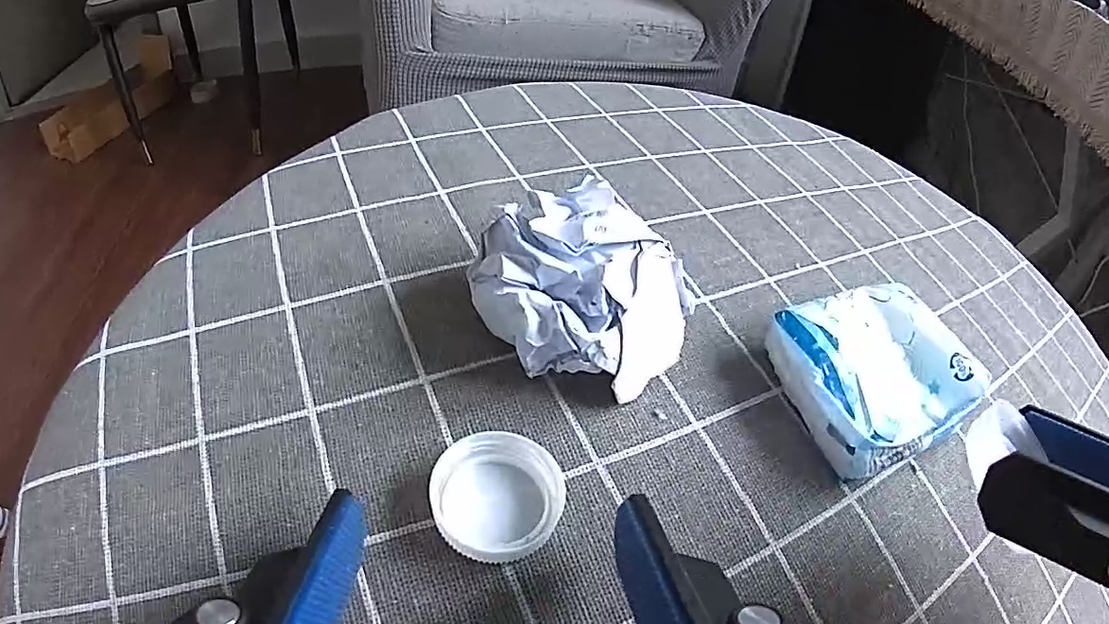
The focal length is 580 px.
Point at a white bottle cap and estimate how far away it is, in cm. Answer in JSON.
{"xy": [495, 509], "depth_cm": 13.6}
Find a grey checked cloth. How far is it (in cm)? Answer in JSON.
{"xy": [204, 392], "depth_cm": 15.4}
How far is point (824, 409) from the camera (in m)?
0.142
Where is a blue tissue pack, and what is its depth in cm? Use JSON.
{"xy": [877, 372], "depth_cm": 14.8}
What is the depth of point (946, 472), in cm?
14.3
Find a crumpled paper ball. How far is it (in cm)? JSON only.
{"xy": [579, 288], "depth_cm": 14.4}
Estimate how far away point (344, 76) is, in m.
1.411
